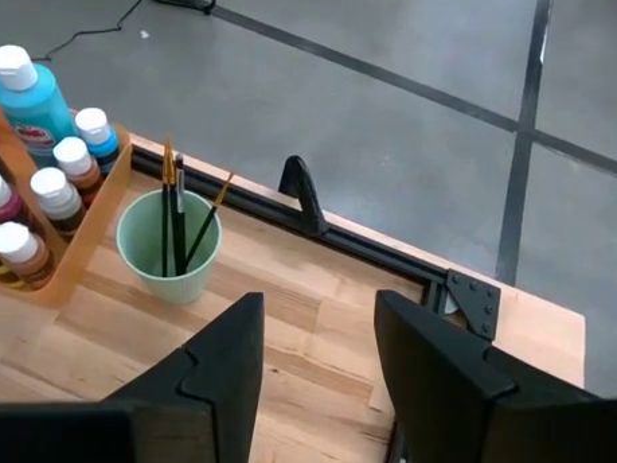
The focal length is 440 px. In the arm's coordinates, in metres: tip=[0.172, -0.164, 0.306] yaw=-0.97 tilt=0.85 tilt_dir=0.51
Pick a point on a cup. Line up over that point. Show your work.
Cup: pixel (179, 290)
Spot straight below the gripper: (258, 416)
Error right in the image ~ -0.075 m
Error up in the image ~ 0.094 m
Image right, in the arm's axes = (cos(yaw), sin(yaw)) = (cos(-0.97), sin(-0.97)) = (0.565, -0.825)
Image up, in the arm's axes = (-sin(yaw), cos(yaw)) = (0.825, 0.565)
Move = error right * image right + error up * image up = -0.075 * (0.565, -0.825) + 0.094 * (0.825, 0.565) = (0.035, 0.115) m
Target = tip + move = (0.172, -0.164) + (0.035, 0.115) = (0.207, -0.049) m
Distance to move = sqrt(0.035**2 + 0.115**2) = 0.120 m
Lined up to begin with (within 0.02 m)? 0.120 >= 0.02, so no
